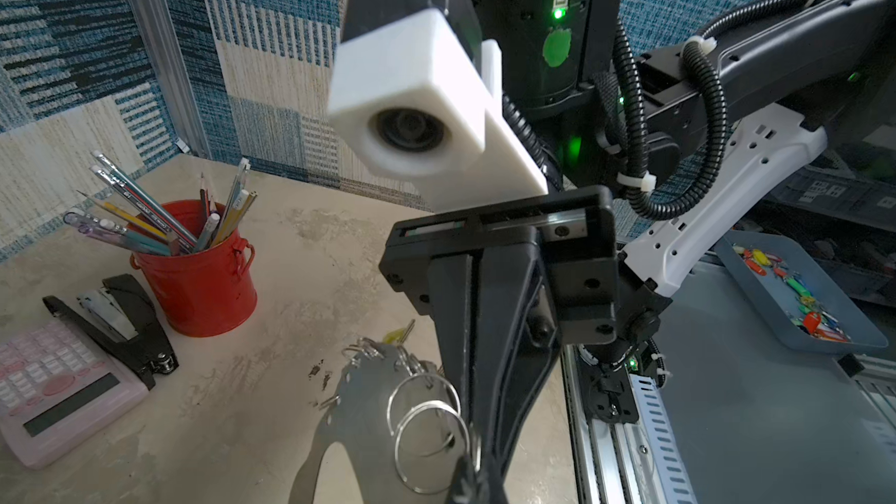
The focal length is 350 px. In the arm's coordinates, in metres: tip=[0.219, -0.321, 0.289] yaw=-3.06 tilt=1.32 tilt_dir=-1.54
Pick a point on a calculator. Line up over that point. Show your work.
Calculator: pixel (67, 388)
Going straight down, the gripper lands at: (470, 471)
Gap right in the image: about -0.336 m
Gap up in the image: about 0.142 m
Image right, in the arm's axes = (cos(yaw), sin(yaw)) = (cos(-3.06), sin(-3.06)) = (-0.997, -0.082)
Image up, in the arm's axes = (-sin(yaw), cos(yaw)) = (0.082, -0.997)
Move = gap right * image right + gap up * image up = -0.336 * (-0.997, -0.082) + 0.142 * (0.082, -0.997) = (0.347, -0.114) m
Target = tip + move = (0.219, -0.321) + (0.347, -0.114) = (0.566, -0.435) m
Length of the move = sqrt(0.347^2 + (-0.114)^2) = 0.365 m
Lined up already (within 0.02 m)? 0.365 >= 0.02, so no
